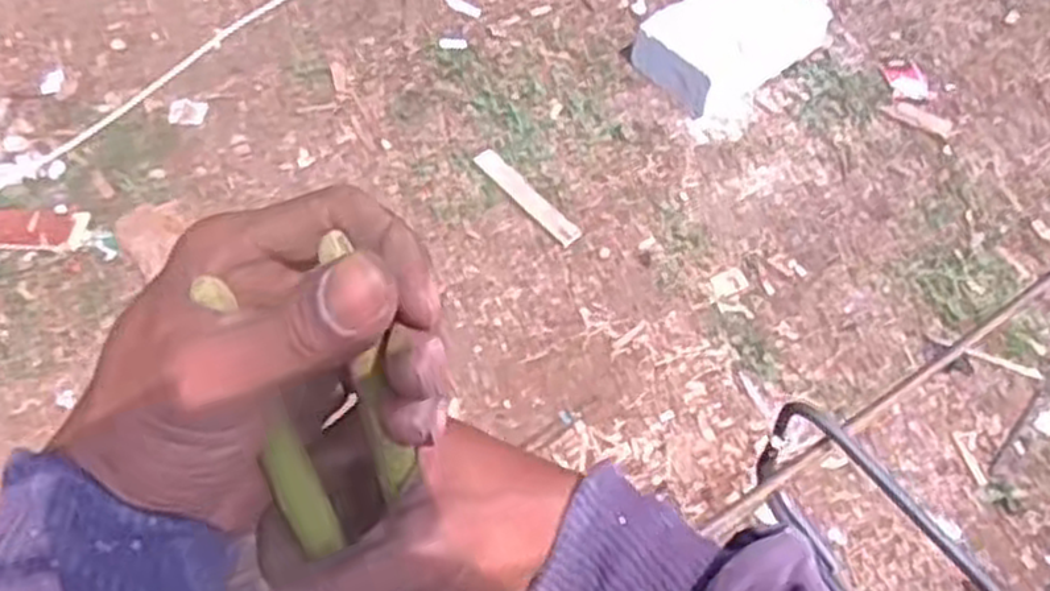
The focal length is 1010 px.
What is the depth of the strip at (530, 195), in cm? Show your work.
Opposite edges: (478, 153), (574, 241)
True size ≈ 22.9 cm
Size in the image = √((574 − 478)² + (241 − 153)²) = 130 px
Distance from the camera = focal length × true size / size in the image = 1010 × 22.9 / 130 = 177.9 cm
